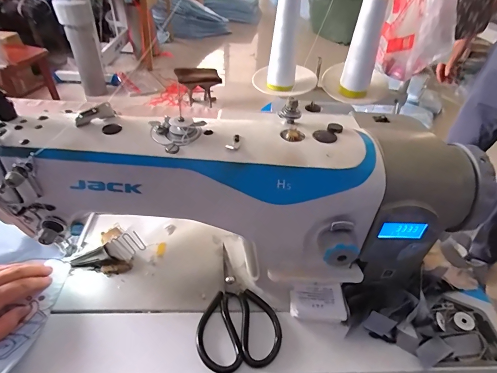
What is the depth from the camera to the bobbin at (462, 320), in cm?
44.2
